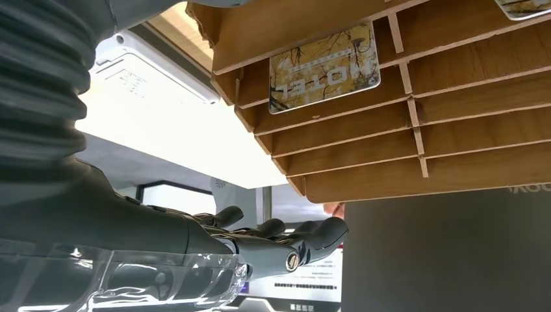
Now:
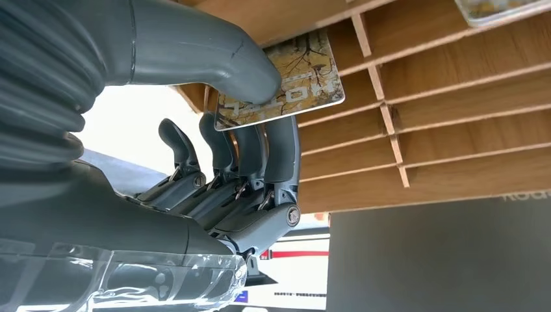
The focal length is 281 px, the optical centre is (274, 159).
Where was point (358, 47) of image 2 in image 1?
[392, 43]
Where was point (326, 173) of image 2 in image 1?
[350, 163]
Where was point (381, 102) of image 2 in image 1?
[409, 96]
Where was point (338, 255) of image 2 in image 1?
[354, 246]
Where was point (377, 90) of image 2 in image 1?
[405, 84]
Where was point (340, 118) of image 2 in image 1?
[369, 111]
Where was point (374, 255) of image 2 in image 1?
[389, 243]
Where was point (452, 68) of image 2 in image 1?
[478, 65]
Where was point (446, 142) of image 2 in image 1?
[466, 134]
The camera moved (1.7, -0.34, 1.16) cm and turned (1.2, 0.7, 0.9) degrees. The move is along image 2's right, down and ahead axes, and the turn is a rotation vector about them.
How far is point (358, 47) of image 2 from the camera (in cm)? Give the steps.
In image 1: (392, 43)
Lens distortion: small
Without the rotation = (392, 43) rotated by (-1.2, -0.7, -0.9) degrees = (385, 49)
Disparity in x = 385 − 358 = 27 px
Pixels from centre = 385 − 274 = 111 px
Depth = (focal length × move right − pixels from centre × move ahead) ÷ disparity = (281 × 1.7 − 111 × 1.16) ÷ 27 = (477.7 − 128.76) ÷ 27 = 348.94 ÷ 27 = 12.9 cm
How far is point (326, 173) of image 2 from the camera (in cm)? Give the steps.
In image 1: (350, 163)
Lens distortion: small
Without the rotation = (350, 163) rotated by (-1.2, -0.7, -0.9) degrees = (346, 168)
Disparity in x = 346 − 326 = 20 px
Pixels from centre = 346 − 274 = 72 px
Depth = (focal length × move right − pixels from centre × move ahead) ÷ disparity = (281 × 1.7 − 72 × 1.16) ÷ 20 = (477.7 − 83.52) ÷ 20 = 394.18 ÷ 20 = 19.7 cm
